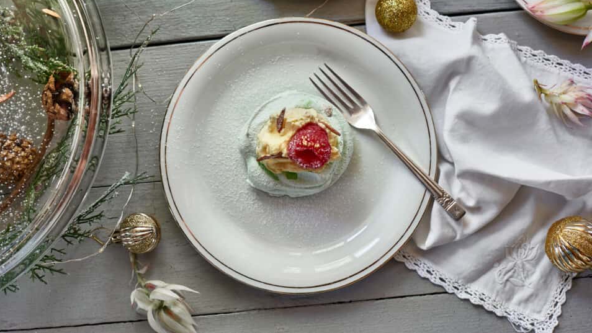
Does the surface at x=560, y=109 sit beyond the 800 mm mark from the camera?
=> Nope.
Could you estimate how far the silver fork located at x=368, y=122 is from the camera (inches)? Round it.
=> 23 in.
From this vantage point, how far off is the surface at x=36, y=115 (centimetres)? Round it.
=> 55 cm.
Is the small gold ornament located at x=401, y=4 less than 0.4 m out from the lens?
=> Nope.
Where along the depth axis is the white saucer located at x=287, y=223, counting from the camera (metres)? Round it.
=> 0.59 m.
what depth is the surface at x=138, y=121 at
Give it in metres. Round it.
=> 0.60 m.
